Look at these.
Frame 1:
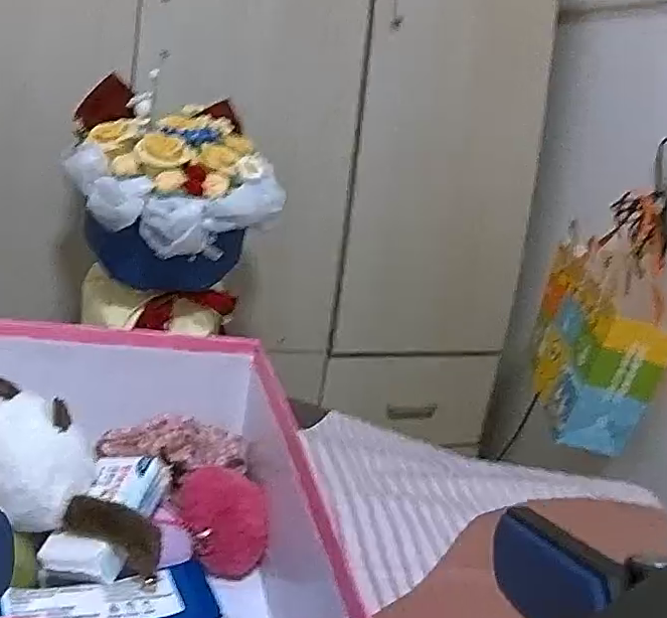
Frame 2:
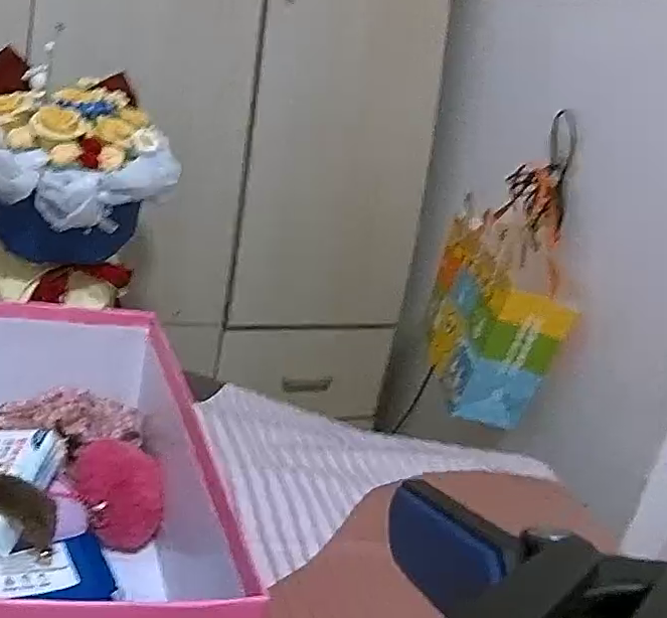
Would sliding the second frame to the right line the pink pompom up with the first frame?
Yes
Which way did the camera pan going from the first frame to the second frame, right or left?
Right
